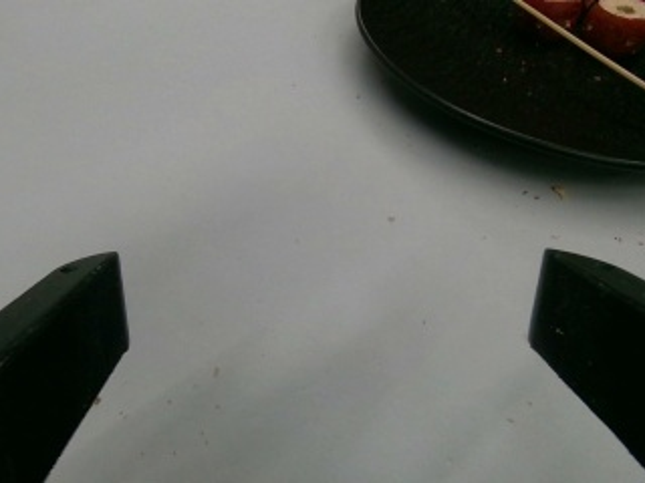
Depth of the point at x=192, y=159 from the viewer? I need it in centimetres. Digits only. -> 17.8
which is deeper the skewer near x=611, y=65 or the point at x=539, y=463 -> skewer near x=611, y=65
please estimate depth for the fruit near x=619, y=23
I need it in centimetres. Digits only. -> 22.1
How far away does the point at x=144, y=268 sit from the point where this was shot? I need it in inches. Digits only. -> 5.7
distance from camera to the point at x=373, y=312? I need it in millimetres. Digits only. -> 142
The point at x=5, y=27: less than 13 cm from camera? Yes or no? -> no
